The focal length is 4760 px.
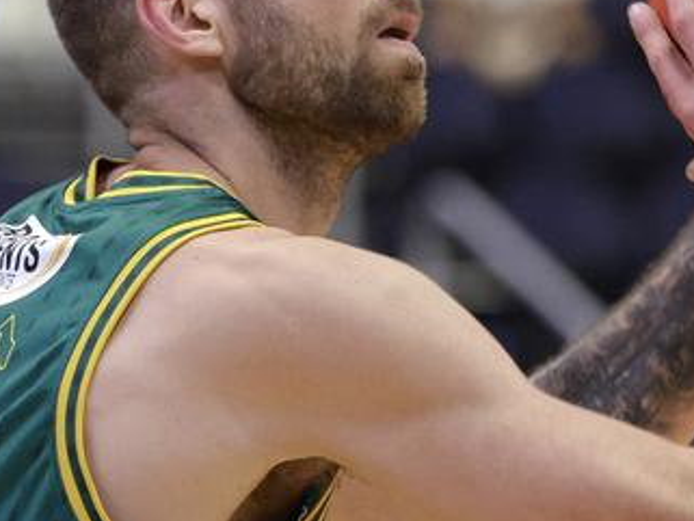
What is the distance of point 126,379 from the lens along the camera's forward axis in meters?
5.13

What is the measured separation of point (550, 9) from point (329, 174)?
493 inches

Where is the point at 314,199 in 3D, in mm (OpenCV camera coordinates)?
(-40, -74, 5816)

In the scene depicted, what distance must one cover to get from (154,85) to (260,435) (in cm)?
80

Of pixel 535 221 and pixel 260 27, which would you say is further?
pixel 535 221

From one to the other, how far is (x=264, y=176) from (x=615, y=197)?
12167 millimetres

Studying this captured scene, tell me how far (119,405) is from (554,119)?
12667mm

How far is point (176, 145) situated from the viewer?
576 cm

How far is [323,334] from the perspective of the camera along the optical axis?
5.06 metres

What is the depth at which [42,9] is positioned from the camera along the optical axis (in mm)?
18922

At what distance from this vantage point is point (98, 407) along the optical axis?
5125mm

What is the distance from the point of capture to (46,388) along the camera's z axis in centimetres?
517

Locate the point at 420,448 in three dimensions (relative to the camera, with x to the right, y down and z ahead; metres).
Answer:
(0.08, 0.20, 5.06)

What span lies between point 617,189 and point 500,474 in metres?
13.0

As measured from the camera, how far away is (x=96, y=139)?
17.4 meters

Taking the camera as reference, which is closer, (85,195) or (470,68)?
(85,195)

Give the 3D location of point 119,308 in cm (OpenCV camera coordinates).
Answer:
(-25, 5, 518)

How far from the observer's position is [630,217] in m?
17.8

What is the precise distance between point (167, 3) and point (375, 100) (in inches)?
11.0

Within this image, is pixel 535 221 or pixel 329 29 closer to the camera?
pixel 329 29

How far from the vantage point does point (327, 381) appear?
16.6ft
